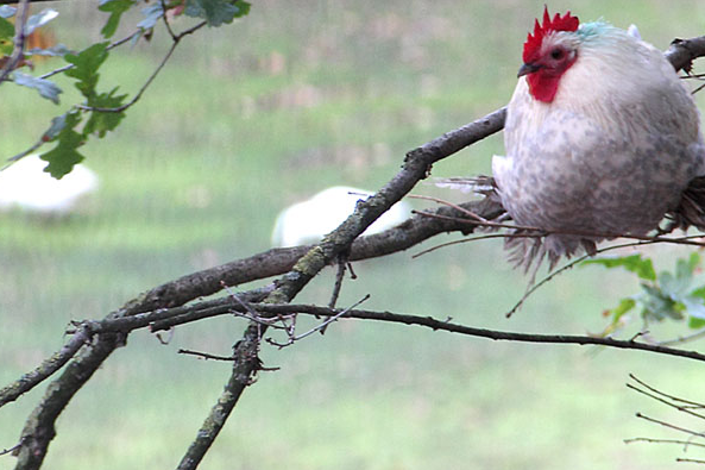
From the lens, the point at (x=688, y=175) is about 186 cm away.
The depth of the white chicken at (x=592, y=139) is 179 cm.
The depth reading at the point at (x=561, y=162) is 179 cm.
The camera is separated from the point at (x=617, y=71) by 182 cm.
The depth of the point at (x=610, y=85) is 181 cm.
